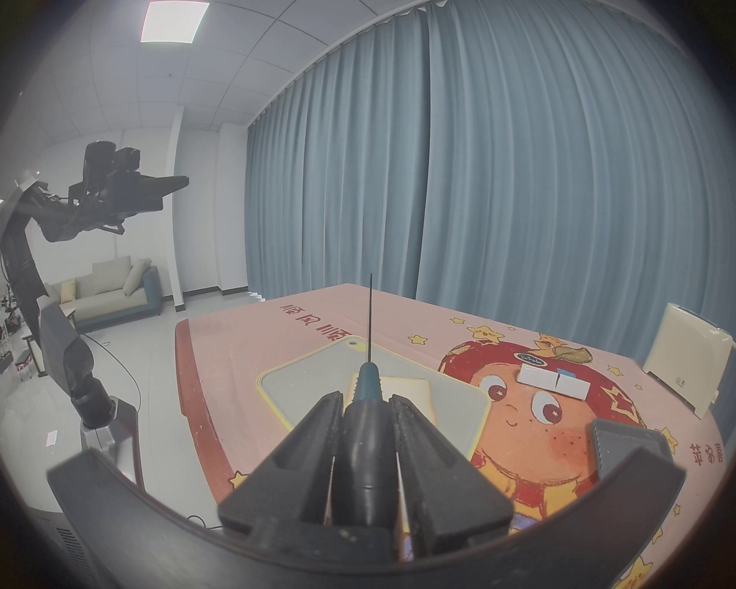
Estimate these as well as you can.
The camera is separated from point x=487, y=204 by 849 mm.
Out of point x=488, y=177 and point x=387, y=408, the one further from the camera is point x=488, y=177.
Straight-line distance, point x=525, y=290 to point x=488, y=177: 576 mm.
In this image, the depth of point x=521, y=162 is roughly 662 mm.
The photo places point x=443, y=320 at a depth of 468 mm.
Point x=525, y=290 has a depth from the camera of 777 mm.
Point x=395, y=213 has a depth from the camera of 1132 mm.
